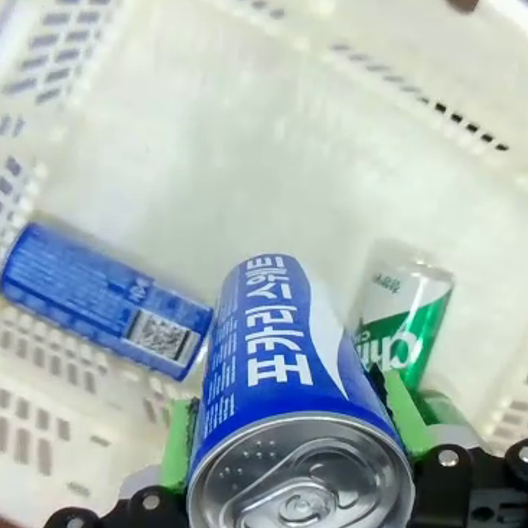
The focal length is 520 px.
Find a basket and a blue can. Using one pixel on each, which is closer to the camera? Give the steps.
Basket: at (211, 90), depth ≈ 31.8 cm
Blue can: at (56, 277), depth ≈ 28.7 cm
Comparison: 28.7 < 31.8
Closer to the camera: blue can
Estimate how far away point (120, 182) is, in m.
0.325
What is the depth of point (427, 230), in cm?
34.7
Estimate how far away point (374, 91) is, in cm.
31.7
